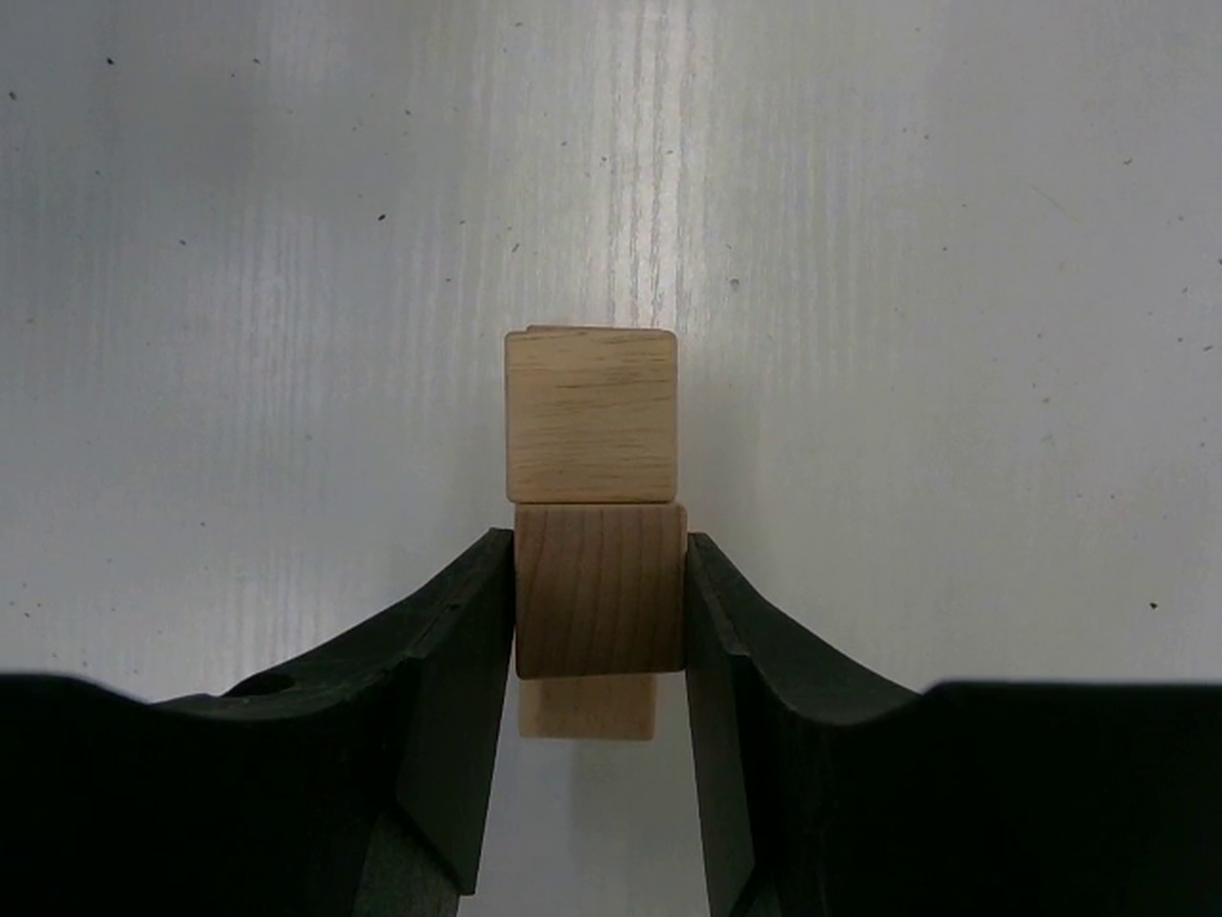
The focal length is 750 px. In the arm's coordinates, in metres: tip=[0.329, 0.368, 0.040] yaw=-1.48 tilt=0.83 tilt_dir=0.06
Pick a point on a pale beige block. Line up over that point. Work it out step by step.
Pale beige block: at (592, 392)
Going straight down, the gripper lands at: (598, 549)
Offset right in the image ≈ -0.001 m
Offset up in the image ≈ 0.031 m
Image right, in the arm's axes = (cos(yaw), sin(yaw)) = (cos(-1.48), sin(-1.48)) = (0.091, -0.996)
Image up, in the arm's axes = (-sin(yaw), cos(yaw)) = (0.996, 0.091)
Move = offset right × image right + offset up × image up = -0.001 × (0.091, -0.996) + 0.031 × (0.996, 0.091) = (0.031, 0.004) m
Goal = tip + move = (0.329, 0.368) + (0.031, 0.004) = (0.360, 0.372) m
Length of the move = √(0.031² + 0.004²) = 0.031 m
Lined up already (within 0.02 m)? 0.031 ≥ 0.02, so no
